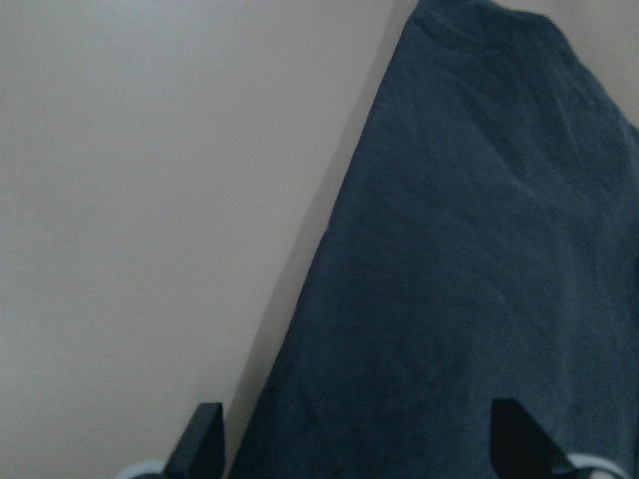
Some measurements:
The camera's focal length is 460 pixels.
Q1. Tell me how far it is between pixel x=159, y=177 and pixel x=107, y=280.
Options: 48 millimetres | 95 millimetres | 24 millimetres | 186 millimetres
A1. 48 millimetres

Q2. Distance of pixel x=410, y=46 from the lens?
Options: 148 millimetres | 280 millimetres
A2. 280 millimetres

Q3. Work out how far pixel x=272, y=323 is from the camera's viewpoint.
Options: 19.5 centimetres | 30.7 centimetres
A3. 19.5 centimetres

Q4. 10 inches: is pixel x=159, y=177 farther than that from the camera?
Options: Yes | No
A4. No

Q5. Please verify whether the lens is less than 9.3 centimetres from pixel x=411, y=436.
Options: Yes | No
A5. No

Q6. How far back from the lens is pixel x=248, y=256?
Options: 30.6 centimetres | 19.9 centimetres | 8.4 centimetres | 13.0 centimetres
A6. 19.9 centimetres

